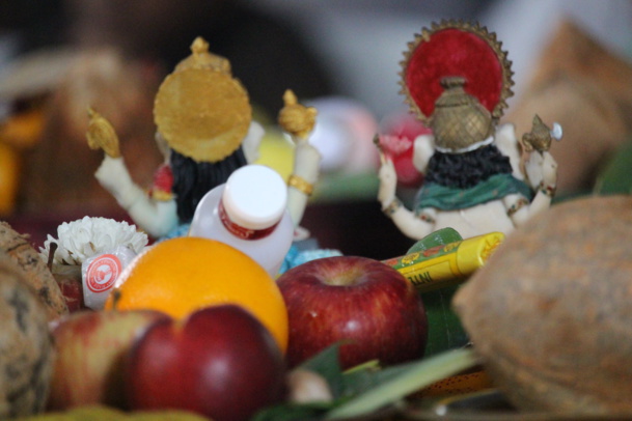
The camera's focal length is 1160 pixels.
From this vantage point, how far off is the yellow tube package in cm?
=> 58.7
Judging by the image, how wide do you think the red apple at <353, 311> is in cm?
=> 7.3
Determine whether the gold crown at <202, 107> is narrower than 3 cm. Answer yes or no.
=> no
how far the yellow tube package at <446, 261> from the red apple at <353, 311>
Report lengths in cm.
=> 6.1
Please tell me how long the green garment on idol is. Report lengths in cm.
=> 7.0
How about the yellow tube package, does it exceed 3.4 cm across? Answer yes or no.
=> no
